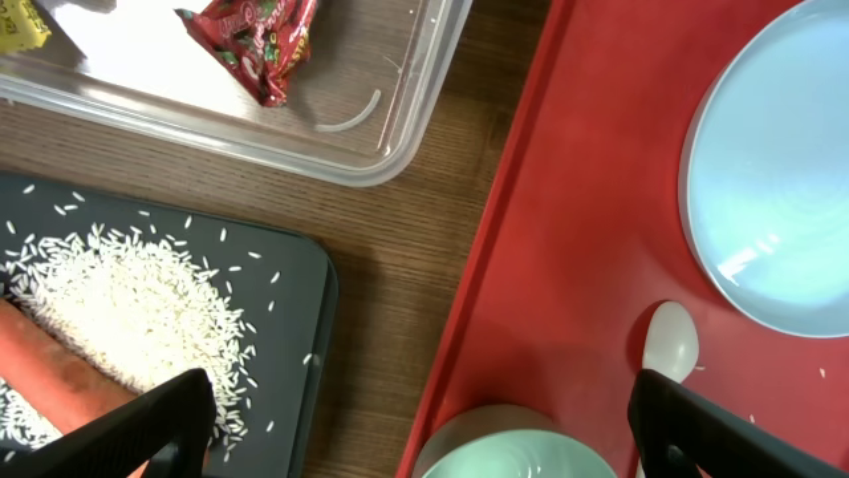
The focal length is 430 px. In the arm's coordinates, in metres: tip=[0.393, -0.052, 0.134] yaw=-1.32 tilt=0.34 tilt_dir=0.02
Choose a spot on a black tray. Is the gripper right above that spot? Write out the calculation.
Black tray: pixel (296, 327)
Going straight down, the gripper lands at: (402, 268)
Gap right in the picture ≈ -0.059 m
Gap up in the picture ≈ -0.031 m
Picture right, in the arm's axes = (cos(yaw), sin(yaw)) = (cos(-1.32), sin(-1.32)) = (0.248, -0.969)
Picture up, in the arm's axes = (-sin(yaw), cos(yaw)) = (0.969, 0.248)
Move = gap right * picture right + gap up * picture up = -0.059 * (0.248, -0.969) + (-0.031) * (0.969, 0.248) = (-0.045, 0.049) m
Target = tip + move = (0.393, -0.052) + (-0.045, 0.049) = (0.348, -0.003) m
Length of the move = sqrt((-0.045)^2 + 0.049^2) = 0.067 m
Lined up (within 0.02 m)? 0.067 >= 0.02, so no
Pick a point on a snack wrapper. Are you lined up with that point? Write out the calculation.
Snack wrapper: pixel (252, 32)
Going straight down, the gripper lands at: (402, 268)
Gap right in the picture ≈ -0.066 m
Gap up in the picture ≈ 0.112 m
Picture right, in the arm's axes = (cos(yaw), sin(yaw)) = (cos(-1.32), sin(-1.32)) = (0.248, -0.969)
Picture up, in the arm's axes = (-sin(yaw), cos(yaw)) = (0.969, 0.248)
Move = gap right * picture right + gap up * picture up = -0.066 * (0.248, -0.969) + 0.112 * (0.969, 0.248) = (0.092, 0.092) m
Target = tip + move = (0.393, -0.052) + (0.092, 0.092) = (0.485, 0.040) m
Length of the move = sqrt(0.092^2 + 0.092^2) = 0.130 m
Lined up (within 0.02 m)? 0.130 >= 0.02, so no
